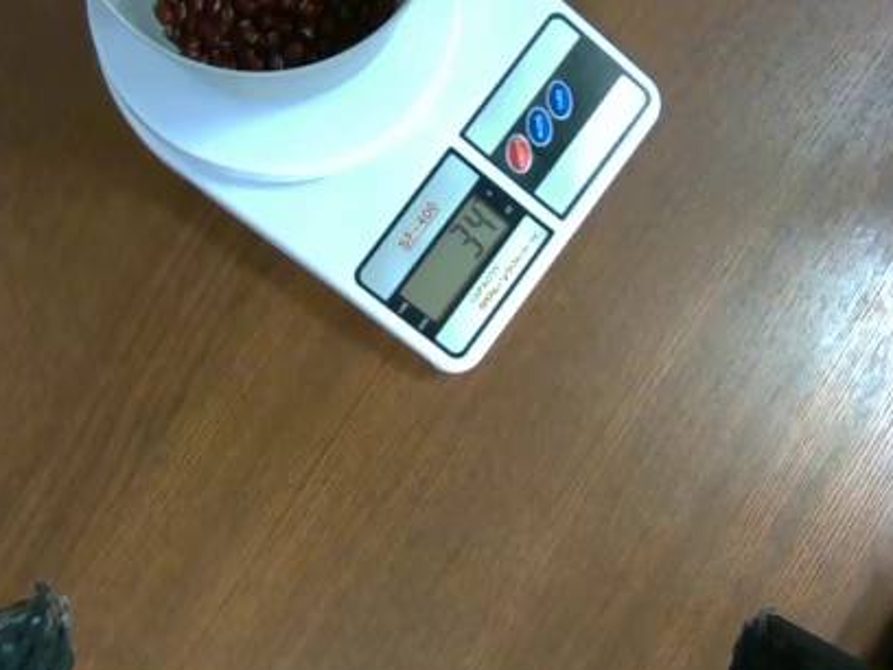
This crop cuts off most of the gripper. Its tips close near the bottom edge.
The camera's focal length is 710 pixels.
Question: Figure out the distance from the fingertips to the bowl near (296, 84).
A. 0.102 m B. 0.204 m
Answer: B. 0.204 m

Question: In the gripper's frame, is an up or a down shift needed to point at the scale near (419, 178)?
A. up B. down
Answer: A. up

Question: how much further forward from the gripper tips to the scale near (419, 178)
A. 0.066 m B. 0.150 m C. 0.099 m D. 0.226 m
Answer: D. 0.226 m

